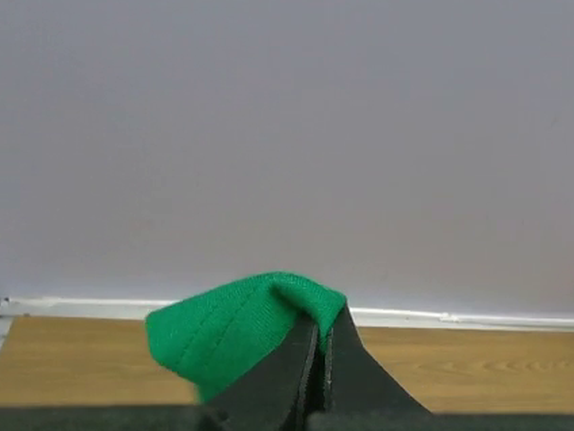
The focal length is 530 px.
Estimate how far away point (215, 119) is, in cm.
54.2
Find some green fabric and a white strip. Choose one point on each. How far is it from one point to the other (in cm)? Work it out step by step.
Green fabric: pixel (214, 335), depth: about 14.3 cm
White strip: pixel (61, 308), depth: about 67.6 cm
Offset across the image: about 33.7 cm
Depth offset = 67.6 - 14.3 = 53.3 cm
Straight-line distance = sqrt(offset across the image^2 + depth offset^2) = sqrt(33.7^2 + 53.3^2) = 63.1 cm
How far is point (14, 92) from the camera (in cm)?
50.3
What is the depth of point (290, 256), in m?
0.679
